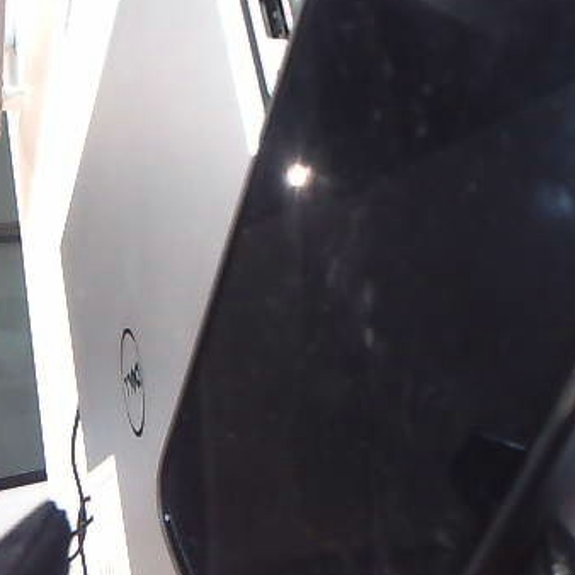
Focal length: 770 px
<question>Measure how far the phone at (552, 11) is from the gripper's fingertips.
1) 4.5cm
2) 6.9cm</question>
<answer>2</answer>
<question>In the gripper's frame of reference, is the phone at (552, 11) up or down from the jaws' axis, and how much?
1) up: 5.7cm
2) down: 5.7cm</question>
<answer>1</answer>
